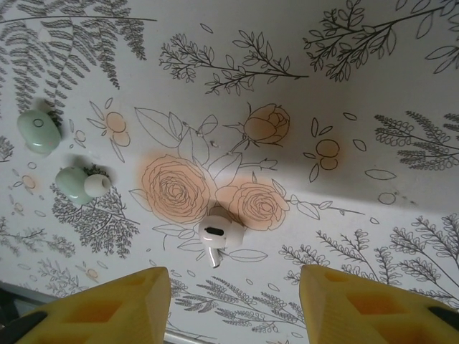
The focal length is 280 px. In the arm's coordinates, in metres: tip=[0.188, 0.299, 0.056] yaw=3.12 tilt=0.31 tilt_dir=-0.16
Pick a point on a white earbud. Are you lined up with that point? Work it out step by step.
White earbud: pixel (219, 233)
Going straight down, the gripper lands at: (261, 211)
Offset right in the image ≈ -0.017 m
Offset up in the image ≈ -0.007 m
Image right, in the arm's axes = (cos(yaw), sin(yaw)) = (cos(3.12), sin(3.12)) = (-1.000, 0.022)
Image up, in the arm's axes = (-sin(yaw), cos(yaw)) = (-0.022, -1.000)
Move = offset right × image right + offset up × image up = -0.017 × (-1.000, 0.022) + (-0.007) × (-0.022, -1.000) = (0.017, 0.007) m
Target = tip + move = (0.188, 0.299) + (0.017, 0.007) = (0.205, 0.306) m
Distance to move = √(0.017² + 0.007²) = 0.018 m
Lined up (within 0.02 m)? 0.018 < 0.02, so yes
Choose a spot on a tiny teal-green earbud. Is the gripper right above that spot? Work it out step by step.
Tiny teal-green earbud: pixel (39, 130)
Going straight down, the gripper lands at: (261, 211)
Offset right in the image ≈ -0.108 m
Offset up in the image ≈ 0.037 m
Image right, in the arm's axes = (cos(yaw), sin(yaw)) = (cos(3.12), sin(3.12)) = (-1.000, 0.022)
Image up, in the arm's axes = (-sin(yaw), cos(yaw)) = (-0.022, -1.000)
Move = offset right × image right + offset up × image up = -0.108 × (-1.000, 0.022) + 0.037 × (-0.022, -1.000) = (0.107, -0.039) m
Target = tip + move = (0.188, 0.299) + (0.107, -0.039) = (0.295, 0.260) m
Distance to move = √(0.107² + (-0.039)²) = 0.114 m
Lined up (within 0.02 m)? 0.114 ≥ 0.02, so no
